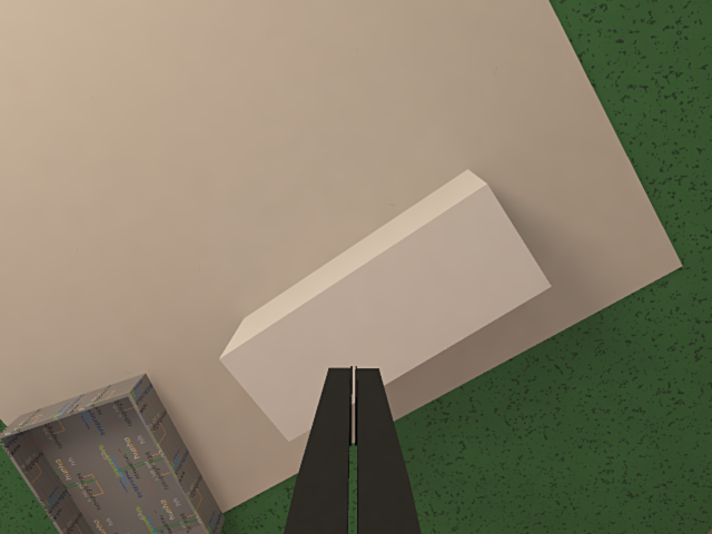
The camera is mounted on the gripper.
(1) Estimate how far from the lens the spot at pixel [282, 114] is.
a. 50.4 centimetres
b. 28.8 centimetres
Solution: b. 28.8 centimetres
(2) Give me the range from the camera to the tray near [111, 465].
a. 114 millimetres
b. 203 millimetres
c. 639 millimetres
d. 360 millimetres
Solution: d. 360 millimetres
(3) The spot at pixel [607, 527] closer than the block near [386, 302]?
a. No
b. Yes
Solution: a. No
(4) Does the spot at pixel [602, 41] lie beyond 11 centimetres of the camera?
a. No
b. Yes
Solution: b. Yes
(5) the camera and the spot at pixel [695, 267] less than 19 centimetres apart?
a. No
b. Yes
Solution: a. No
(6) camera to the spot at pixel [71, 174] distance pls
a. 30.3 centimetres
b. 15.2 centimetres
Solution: a. 30.3 centimetres
